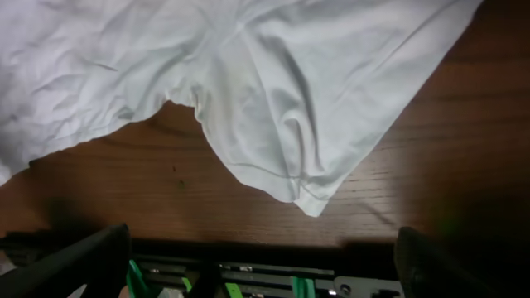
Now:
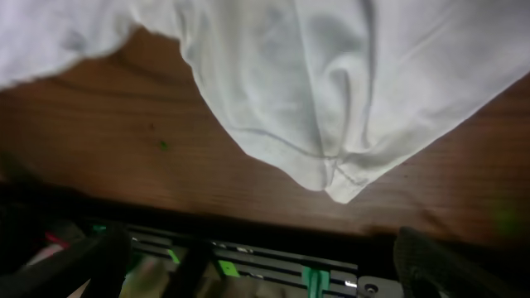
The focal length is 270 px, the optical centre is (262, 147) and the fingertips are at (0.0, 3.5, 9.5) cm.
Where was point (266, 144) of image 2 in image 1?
[252, 173]
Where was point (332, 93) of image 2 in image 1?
[287, 134]
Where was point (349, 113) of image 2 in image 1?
[302, 147]
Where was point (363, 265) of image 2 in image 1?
[339, 271]
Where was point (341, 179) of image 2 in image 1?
[308, 196]
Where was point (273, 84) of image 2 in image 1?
[253, 131]
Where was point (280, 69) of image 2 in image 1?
[256, 122]
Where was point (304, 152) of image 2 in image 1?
[276, 175]
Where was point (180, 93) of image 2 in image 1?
[195, 143]
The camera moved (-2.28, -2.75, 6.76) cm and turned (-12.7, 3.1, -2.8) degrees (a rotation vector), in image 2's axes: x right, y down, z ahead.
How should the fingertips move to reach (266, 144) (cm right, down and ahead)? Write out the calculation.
Match in image 1: (252, 173)
Lens distortion: small
Corrected for the turn = (252, 173) rotated by (12.7, -3.1, 2.8) degrees = (237, 112)
Disparity in y = 112 - 144 = -32 px
Pixels from centre = 112 - 147 = -35 px
Depth = (focal length * move down - pixels from centre * move ahead) / disparity = (270 * (-2.75) - (-35) * 6.76) / (-32) = (-742.5 - (-236.6)) / (-32) = -505.9 / (-32) = 15.8 cm
Right of the camera = (x - centre x) * depth / focal length = (266 - 262) * 15.8 / 270 = 0.2 cm
Down from the camera = (y - centre y) * depth / focal length = (144 - 147) * 15.8 / 270 = -0.2 cm
Offset = (right, down, depth) - fingertips = (0.2, -0.2, 15.8) - (0.0, 3.5, 9.5) = (0.2, -3.7, 6.3) cm
Is that point where the fingertips would close? no
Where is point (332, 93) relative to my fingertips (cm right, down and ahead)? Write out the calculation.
Match in image 1: (287, 134)
Lens distortion: small
Corrected for the turn = (287, 134) rotated by (12.7, -3.1, 2.8) degrees = (275, 73)
Disparity in x = 275 - 332 = -57 px
Pixels from centre = 275 - 262 = 13 px
Depth = (focal length * move right - pixels from centre * move ahead) / disparity = (270 * (-2.28) - 13 * 6.76) / (-57) = (-615.6 - 87.88) / (-57) = -703.48 / (-57) = 12.3 cm
Right of the camera = (x - centre x) * depth / focal length = (332 - 262) * 12.3 / 270 = 3.2 cm
Down from the camera = (y - centre y) * depth / focal length = (93 - 147) * 12.3 / 270 = -2.5 cm
Offset = (right, down, depth) - fingertips = (3.2, -2.5, 12.3) - (0.0, 3.5, 9.5) = (3.2, -6.0, 2.8) cm
Is that point where the fingertips would close? no
